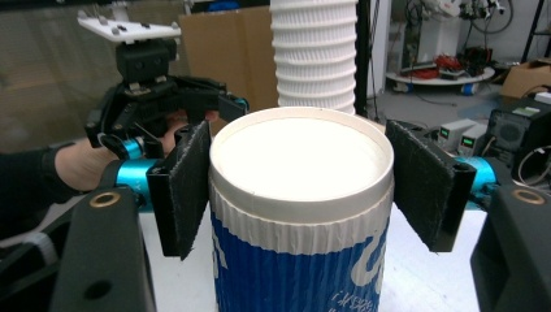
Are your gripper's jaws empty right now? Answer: No
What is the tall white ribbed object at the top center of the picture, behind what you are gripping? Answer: A stack of white cups
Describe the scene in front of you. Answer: Your two black gripper pads are on either side of a blue and white ribbed cup, with its flat white end facing up. Behind it is a tall ribbed white column over a white surface, and on the left a person's hand is by another black gripper device. The background is a cluttered room with cardboard boxes, electronic equipment and part of a bicycle wheel.
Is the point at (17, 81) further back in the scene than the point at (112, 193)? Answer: Yes.
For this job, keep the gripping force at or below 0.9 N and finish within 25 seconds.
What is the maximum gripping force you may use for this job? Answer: 0.9 N
